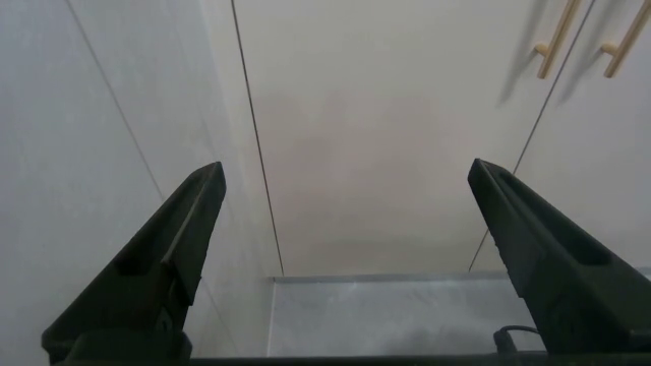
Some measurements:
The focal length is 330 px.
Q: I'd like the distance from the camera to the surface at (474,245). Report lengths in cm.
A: 64.9cm.
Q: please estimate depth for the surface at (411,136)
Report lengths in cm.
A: 46.1cm.
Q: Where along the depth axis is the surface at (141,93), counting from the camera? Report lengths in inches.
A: 8.5in.
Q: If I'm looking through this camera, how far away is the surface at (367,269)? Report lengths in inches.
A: 27.4in.
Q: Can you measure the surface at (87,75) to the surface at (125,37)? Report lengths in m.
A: 0.050m.
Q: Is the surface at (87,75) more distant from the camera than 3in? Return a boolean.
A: True
